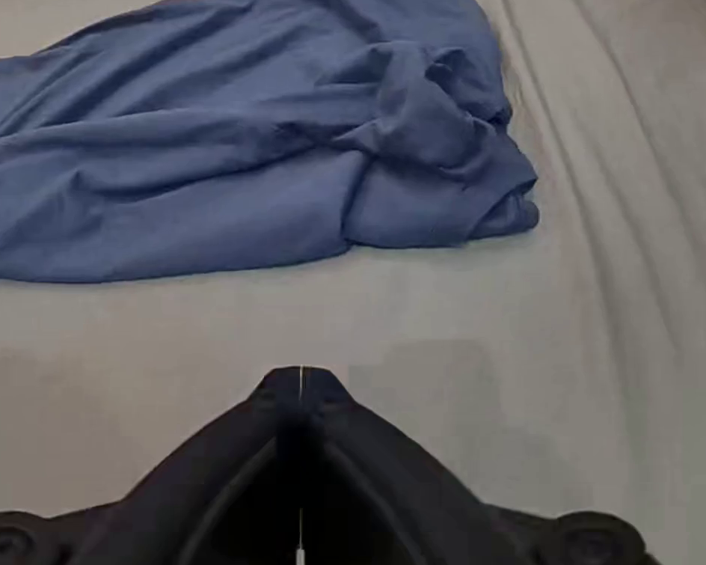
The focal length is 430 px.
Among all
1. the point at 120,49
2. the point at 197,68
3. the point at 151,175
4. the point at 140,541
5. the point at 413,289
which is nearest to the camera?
the point at 140,541

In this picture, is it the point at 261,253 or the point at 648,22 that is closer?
the point at 261,253

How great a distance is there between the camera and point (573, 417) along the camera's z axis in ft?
0.643

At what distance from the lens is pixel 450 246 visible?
24.2 centimetres

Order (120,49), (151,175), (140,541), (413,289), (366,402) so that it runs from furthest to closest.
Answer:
(120,49) → (151,175) → (413,289) → (366,402) → (140,541)

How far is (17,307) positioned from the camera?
0.762 ft

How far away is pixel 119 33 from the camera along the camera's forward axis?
37.1cm

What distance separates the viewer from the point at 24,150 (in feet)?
0.915

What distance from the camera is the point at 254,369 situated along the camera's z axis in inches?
8.49

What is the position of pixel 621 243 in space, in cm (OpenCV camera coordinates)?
(16.9, -1.7, 23.6)

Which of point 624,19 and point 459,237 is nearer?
point 459,237

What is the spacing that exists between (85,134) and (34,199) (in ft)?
0.215

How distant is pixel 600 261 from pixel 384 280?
0.132 meters

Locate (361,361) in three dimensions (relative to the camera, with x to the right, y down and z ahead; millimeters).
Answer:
(5, 40, 216)

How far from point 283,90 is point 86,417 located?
0.888 feet

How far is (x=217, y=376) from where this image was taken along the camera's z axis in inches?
8.41

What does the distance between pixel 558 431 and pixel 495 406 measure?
36 millimetres

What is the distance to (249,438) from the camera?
3.22 inches

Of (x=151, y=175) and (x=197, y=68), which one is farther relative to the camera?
(x=197, y=68)

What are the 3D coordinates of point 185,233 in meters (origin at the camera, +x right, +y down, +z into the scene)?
(-0.104, -0.029, 0.250)

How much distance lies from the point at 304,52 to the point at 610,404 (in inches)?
13.61

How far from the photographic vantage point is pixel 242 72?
1.058 feet

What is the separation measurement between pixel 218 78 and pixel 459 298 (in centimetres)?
26.5
